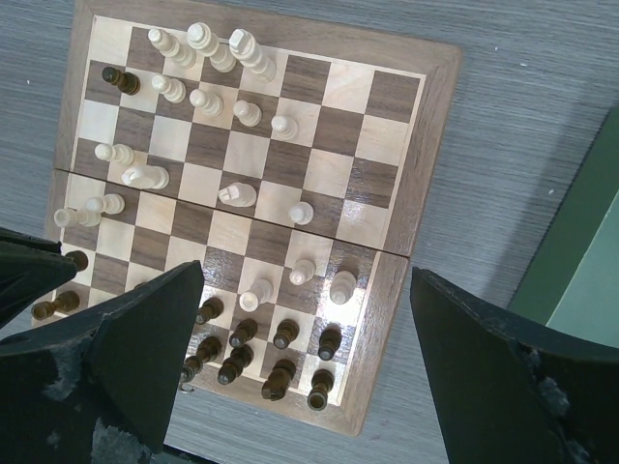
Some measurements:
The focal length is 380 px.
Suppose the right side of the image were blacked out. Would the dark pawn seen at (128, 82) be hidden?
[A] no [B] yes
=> A
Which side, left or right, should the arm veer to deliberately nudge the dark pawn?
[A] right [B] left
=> B
